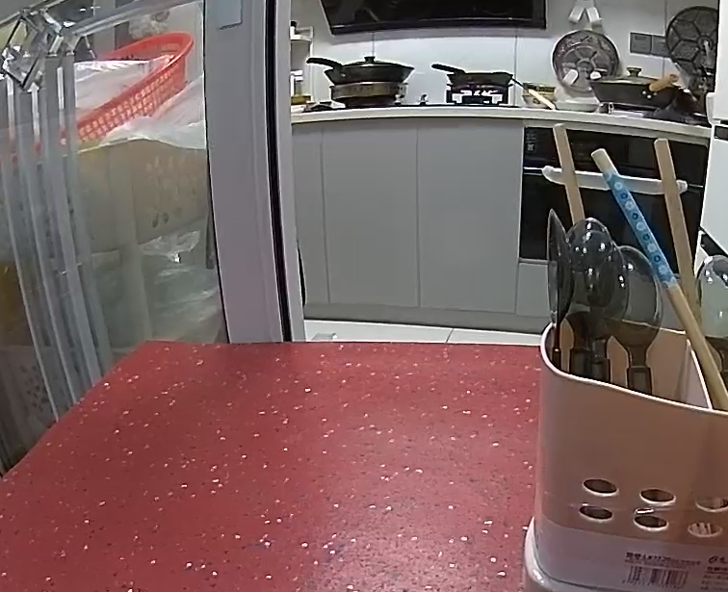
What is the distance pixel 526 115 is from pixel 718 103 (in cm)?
72.2

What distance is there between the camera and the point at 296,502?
14.28 inches

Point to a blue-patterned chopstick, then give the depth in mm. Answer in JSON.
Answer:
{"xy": [636, 218], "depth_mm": 272}

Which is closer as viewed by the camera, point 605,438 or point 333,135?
point 605,438

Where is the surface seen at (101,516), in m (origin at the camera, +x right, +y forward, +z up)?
(-0.188, 0.364, -0.137)

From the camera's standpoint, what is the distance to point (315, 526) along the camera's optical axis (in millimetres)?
338

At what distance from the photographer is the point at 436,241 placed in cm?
205.7

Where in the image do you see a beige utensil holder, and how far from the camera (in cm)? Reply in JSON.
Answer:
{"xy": [708, 483], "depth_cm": 19.8}

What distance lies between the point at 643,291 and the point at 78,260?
2.324ft

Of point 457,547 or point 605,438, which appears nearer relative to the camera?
point 605,438

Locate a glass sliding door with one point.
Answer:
(72,175)

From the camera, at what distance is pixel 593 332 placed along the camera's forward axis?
0.858 ft

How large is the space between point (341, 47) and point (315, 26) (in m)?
0.162

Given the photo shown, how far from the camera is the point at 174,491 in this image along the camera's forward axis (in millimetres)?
385

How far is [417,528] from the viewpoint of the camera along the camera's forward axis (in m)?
0.327

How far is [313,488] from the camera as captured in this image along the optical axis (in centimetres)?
37.6

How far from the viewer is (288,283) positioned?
0.652 meters

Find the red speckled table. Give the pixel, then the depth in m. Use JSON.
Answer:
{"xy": [332, 560], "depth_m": 0.307}

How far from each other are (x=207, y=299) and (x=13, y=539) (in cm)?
53.9

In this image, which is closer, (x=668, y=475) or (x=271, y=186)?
(x=668, y=475)

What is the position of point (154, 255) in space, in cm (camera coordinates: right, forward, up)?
(-29.6, 80.8, 6.9)
